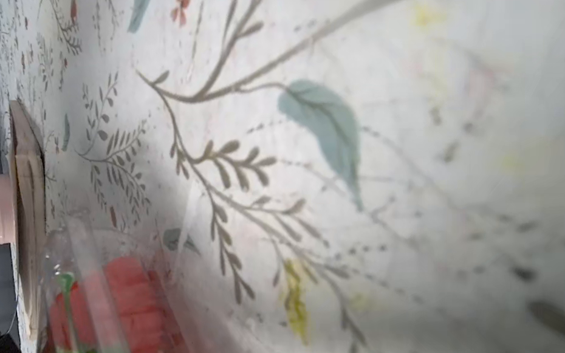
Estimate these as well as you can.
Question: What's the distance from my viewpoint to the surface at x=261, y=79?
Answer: 3.7 inches

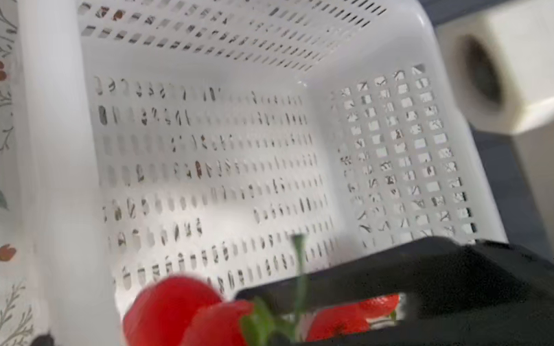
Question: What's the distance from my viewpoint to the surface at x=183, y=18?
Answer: 9.8 inches

